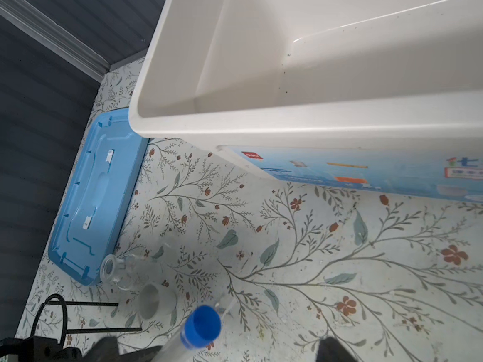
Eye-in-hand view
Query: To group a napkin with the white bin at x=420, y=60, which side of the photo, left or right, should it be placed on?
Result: right
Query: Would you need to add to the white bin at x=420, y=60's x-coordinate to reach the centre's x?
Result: no
